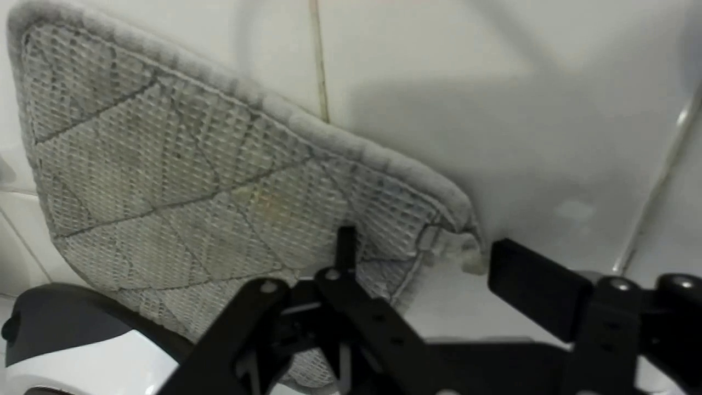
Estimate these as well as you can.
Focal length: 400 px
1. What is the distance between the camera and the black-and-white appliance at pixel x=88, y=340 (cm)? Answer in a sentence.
Its depth is about 26.5 cm.
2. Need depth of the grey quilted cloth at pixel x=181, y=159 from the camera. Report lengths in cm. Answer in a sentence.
I'd say 16.8 cm.
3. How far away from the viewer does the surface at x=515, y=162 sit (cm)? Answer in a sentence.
It's roughly 13.3 cm from the lens.
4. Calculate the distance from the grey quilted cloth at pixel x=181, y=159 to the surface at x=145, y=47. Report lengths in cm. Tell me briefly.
Just about 4.5 cm.
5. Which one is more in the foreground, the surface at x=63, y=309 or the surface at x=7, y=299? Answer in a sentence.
The surface at x=63, y=309 sits closer.
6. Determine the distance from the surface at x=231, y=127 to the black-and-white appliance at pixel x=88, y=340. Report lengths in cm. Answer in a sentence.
I'd say 20.9 cm.
